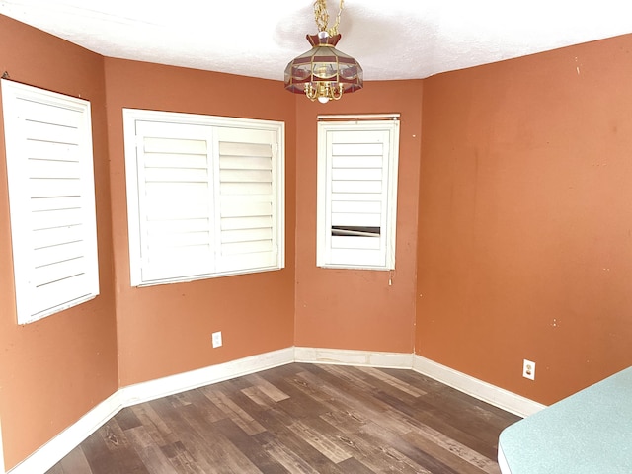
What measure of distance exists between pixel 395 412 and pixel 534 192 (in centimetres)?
174

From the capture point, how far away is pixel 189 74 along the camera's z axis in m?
3.21

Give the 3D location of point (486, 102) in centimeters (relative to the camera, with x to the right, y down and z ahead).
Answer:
(118, -94, 314)

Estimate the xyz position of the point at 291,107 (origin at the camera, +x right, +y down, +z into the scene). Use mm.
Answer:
(-199, -1069, 3723)

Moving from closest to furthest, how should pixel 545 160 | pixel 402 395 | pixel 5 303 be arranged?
1. pixel 5 303
2. pixel 545 160
3. pixel 402 395

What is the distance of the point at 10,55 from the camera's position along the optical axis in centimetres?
222

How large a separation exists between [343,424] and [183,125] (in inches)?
91.2

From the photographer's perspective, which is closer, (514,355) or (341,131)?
(514,355)

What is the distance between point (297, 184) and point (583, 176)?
2.08 m

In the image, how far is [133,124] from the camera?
304cm

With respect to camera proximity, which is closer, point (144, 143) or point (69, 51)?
point (69, 51)

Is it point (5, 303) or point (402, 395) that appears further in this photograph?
point (402, 395)

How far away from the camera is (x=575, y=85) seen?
2.65m

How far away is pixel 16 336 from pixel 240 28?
6.47 ft

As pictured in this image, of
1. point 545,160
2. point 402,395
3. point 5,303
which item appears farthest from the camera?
point 402,395

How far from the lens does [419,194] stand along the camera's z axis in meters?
3.66

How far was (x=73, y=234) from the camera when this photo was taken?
8.78ft

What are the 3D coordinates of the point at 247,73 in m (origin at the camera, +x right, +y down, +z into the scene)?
(-0.51, -1.22, 3.38)

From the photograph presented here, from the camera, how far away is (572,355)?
9.00 ft

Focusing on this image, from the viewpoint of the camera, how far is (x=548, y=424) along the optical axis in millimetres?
1209

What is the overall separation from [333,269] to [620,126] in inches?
87.9

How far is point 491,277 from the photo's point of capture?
3.18m

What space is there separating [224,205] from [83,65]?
128 centimetres
